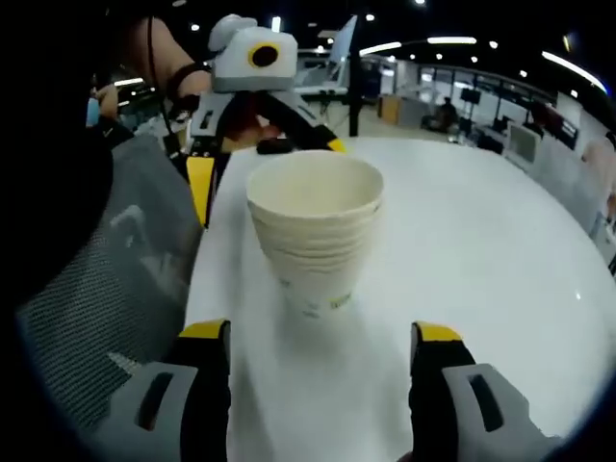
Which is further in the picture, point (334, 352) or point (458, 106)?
point (458, 106)

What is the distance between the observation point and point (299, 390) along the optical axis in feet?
0.376

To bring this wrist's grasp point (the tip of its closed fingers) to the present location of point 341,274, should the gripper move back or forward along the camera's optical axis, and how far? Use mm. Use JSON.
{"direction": "back", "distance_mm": 26}

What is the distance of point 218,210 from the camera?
0.284m

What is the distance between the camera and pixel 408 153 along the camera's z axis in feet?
1.583

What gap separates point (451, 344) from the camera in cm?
7.4

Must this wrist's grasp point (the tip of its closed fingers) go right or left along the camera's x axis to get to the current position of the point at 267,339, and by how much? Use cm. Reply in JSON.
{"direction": "left", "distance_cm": 5.3}

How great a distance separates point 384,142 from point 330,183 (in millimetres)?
510

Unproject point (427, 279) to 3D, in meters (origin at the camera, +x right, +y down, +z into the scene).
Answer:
(0.113, 0.047, 0.187)

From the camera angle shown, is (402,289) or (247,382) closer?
(247,382)

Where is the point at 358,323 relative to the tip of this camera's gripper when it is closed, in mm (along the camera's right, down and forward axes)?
(22, 19, 29)

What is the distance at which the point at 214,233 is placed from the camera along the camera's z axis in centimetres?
24.4

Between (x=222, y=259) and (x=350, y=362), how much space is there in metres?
0.168

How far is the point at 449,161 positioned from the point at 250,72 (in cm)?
55.9

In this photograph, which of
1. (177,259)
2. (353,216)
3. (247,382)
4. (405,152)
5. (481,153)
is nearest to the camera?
(353,216)

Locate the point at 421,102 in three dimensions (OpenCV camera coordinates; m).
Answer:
(2.338, -3.018, 3.520)

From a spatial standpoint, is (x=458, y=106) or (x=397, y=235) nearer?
(x=397, y=235)

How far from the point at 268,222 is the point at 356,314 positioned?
12.1cm

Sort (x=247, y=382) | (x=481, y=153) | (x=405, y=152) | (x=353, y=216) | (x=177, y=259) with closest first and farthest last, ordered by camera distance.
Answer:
(x=353, y=216) → (x=247, y=382) → (x=177, y=259) → (x=405, y=152) → (x=481, y=153)

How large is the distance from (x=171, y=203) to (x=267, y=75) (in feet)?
0.691

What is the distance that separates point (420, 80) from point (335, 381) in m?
5.719

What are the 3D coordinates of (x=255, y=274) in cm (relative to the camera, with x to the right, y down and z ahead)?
(-6.3, 4.0, 19.6)

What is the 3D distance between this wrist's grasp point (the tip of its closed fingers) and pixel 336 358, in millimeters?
39

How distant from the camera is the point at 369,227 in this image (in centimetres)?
8.9

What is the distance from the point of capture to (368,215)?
8.3 cm

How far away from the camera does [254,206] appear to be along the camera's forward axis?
3.34 inches

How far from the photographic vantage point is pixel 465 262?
20.1 cm
